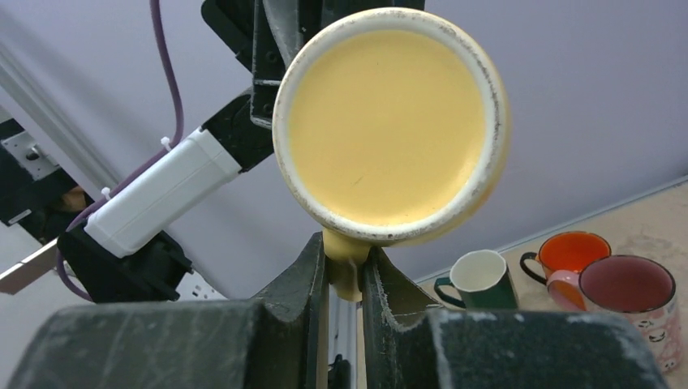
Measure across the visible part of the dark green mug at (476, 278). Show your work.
Real size: about 11.3 cm
Endpoints: (437, 278), (510, 279)
Apparent size = sqrt((510 - 437)^2 + (279 - 278)^2) = 73 px
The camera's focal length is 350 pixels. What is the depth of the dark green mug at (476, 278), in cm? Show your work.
Depth = focal length * real size / apparent size = 350 * 11.3 / 73 = 54.2 cm
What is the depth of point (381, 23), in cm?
8.3
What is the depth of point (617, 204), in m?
0.653
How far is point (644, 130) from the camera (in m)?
0.621
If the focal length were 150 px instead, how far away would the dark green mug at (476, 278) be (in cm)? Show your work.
Depth = focal length * real size / apparent size = 150 * 11.3 / 73 = 23.2 cm
